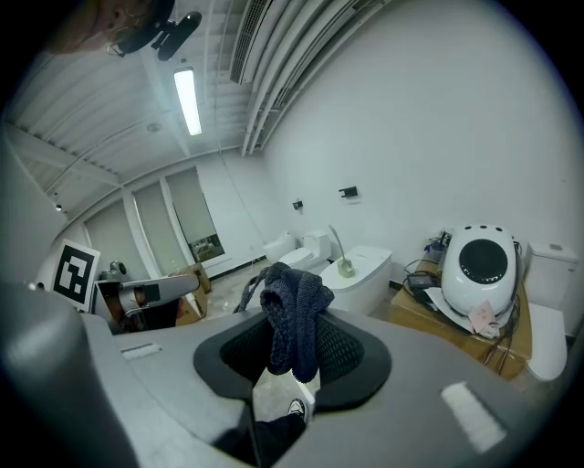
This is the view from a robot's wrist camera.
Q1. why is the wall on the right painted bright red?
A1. It isn't red, it's white.

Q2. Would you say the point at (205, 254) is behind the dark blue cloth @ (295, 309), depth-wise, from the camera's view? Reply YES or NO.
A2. YES

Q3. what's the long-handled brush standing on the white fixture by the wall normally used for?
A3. It's normally used for scrubbing toilets clean.

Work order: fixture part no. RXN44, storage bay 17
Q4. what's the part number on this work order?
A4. RXN44

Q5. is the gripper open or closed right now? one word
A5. Closed

